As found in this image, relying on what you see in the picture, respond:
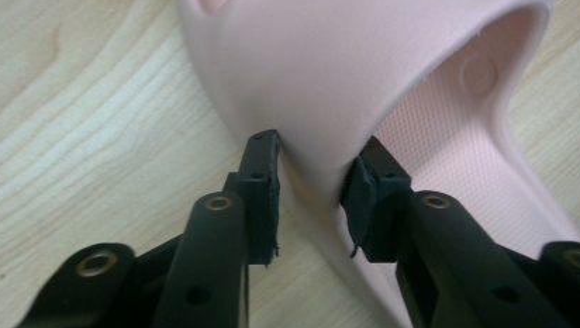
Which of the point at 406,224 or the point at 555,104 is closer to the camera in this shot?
the point at 406,224

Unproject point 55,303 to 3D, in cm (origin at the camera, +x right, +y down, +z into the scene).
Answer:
(-4.0, 2.4, 5.2)

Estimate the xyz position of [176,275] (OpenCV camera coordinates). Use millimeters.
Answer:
(-21, 21, 56)

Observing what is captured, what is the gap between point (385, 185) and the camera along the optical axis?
0.261ft

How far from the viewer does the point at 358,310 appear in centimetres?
14.9

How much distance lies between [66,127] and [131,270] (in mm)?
131

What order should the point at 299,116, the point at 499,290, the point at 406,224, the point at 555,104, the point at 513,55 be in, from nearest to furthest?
the point at 499,290
the point at 406,224
the point at 299,116
the point at 513,55
the point at 555,104

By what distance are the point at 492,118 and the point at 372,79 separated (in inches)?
3.97

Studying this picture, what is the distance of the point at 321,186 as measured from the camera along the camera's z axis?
4.33 inches

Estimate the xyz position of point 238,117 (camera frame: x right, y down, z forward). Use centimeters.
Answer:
(-2.4, -2.2, 14.5)

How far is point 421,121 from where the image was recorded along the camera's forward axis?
0.492 ft

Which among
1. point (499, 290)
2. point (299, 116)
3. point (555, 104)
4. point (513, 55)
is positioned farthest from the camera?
point (555, 104)

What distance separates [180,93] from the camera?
0.510ft

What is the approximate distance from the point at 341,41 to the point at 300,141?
0.035 metres

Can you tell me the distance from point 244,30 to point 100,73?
3.16 inches

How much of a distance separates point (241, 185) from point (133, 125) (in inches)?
4.04

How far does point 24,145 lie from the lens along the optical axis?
0.505ft

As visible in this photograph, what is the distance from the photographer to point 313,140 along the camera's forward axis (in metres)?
0.102

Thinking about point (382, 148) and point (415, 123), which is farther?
point (415, 123)

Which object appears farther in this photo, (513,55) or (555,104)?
(555,104)

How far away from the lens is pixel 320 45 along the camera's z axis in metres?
0.097

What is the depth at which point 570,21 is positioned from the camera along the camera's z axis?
0.518ft

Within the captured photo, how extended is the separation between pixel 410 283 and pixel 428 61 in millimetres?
59
